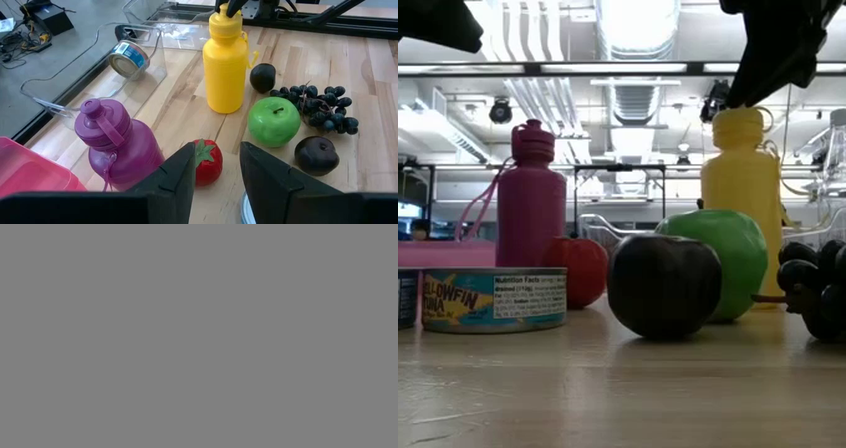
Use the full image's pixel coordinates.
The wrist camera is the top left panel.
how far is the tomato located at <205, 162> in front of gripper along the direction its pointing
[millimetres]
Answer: about 138 mm
